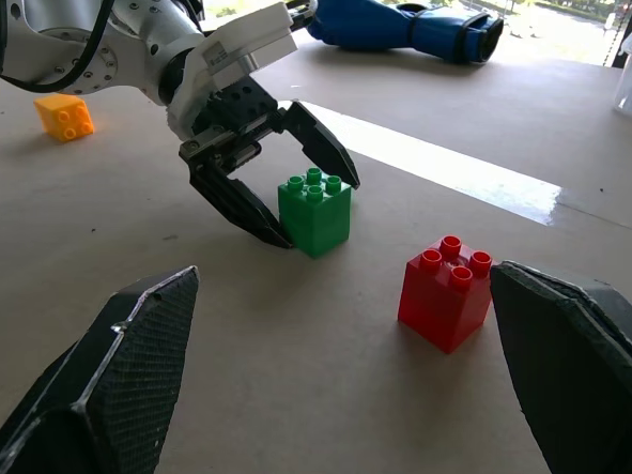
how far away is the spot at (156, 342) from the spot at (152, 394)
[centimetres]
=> 0.9 centimetres
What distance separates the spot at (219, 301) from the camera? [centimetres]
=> 21.8 centimetres
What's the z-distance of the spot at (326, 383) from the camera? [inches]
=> 7.1 inches
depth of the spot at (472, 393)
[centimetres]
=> 17.6 centimetres
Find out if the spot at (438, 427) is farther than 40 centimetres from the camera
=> nope
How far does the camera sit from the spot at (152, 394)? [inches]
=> 2.9 inches
